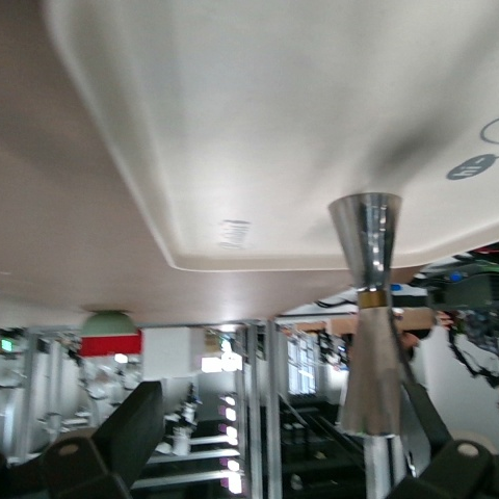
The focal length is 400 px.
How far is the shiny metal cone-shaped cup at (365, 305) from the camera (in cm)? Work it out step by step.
Physical size ≈ 11.6 cm
Opposite edges: (365, 193), (365, 435)
Size in the image = 435 - 193 = 242 px
Depth = focal length × physical size / size in the image = 400 × 11.6 / 242 = 19.2 cm
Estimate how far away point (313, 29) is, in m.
0.090
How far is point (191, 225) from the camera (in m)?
0.242
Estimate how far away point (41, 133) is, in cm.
13.2
